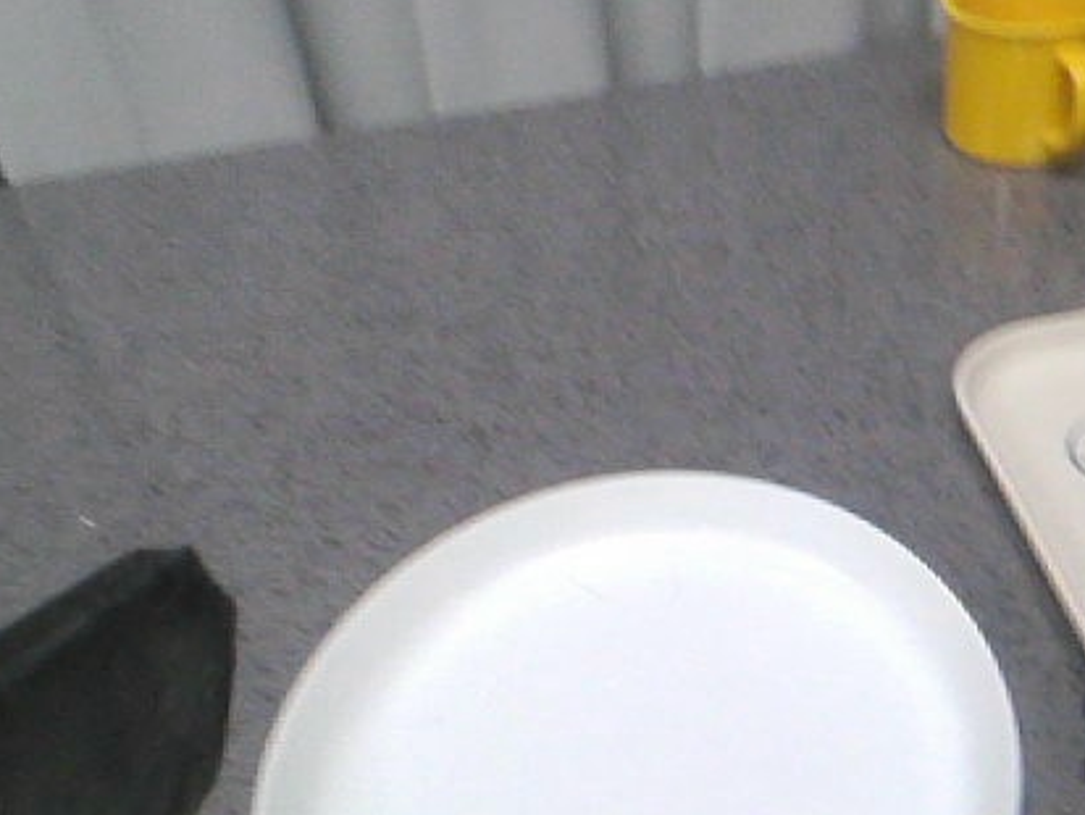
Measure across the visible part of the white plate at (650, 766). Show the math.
Real span ≈ 19.0 cm
Edge pixels: (264, 759), (1018, 759)
Span in the image = 1018 − 264 = 754 px
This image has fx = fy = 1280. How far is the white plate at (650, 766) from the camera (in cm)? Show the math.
Depth = focal length × real span / span in the image = 1280 × 19.0 / 754 = 32.3 cm
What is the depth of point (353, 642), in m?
0.365
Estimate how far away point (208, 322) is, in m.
0.519
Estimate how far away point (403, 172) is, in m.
0.601
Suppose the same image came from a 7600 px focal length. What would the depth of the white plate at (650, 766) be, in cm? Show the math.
Depth = focal length × real span / span in the image = 7600 × 19.0 / 754 = 191.5 cm
